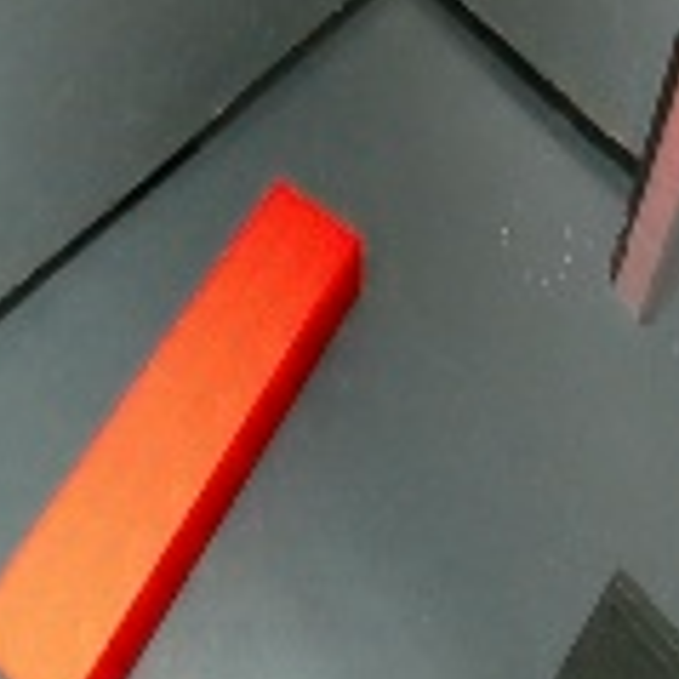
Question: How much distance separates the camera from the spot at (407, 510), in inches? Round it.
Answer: ~12 inches.

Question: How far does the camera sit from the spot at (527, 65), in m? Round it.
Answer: ~0.38 metres.

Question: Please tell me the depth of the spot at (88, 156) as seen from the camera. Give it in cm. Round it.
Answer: ~34 centimetres.

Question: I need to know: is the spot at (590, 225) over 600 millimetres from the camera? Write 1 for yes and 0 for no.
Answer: 0

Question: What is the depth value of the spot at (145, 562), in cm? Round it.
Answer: ~27 centimetres.

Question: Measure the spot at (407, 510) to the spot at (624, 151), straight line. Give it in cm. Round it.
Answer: ~15 centimetres.

